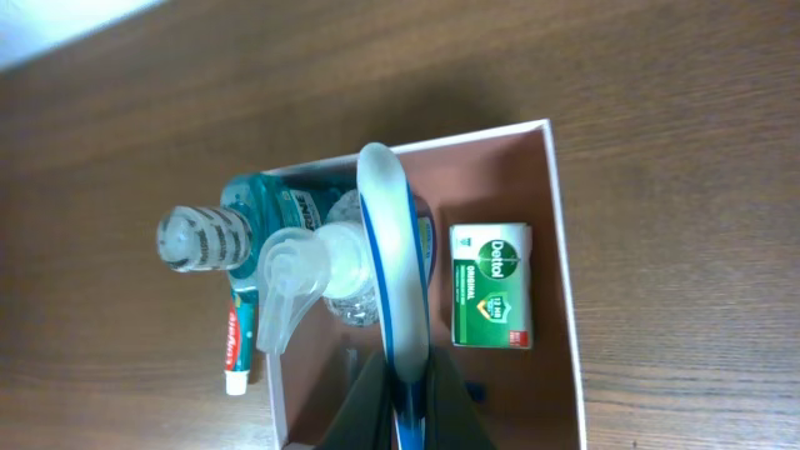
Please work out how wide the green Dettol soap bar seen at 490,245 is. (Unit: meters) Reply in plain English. About 0.051 metres across.
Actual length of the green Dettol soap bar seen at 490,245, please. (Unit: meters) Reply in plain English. Best guess, 0.085 metres.
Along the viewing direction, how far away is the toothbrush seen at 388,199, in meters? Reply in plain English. About 0.078 metres from the camera.
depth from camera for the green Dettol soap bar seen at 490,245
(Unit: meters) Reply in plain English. Roughly 0.284 metres.
